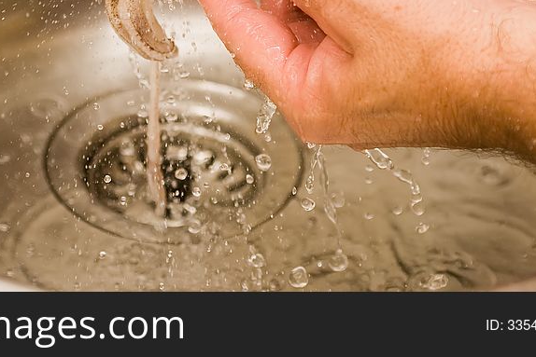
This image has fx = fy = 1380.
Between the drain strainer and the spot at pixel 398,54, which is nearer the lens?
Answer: spot at pixel 398,54
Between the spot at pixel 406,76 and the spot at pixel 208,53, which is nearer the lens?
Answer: spot at pixel 406,76
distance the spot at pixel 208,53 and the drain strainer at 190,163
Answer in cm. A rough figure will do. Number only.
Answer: 9
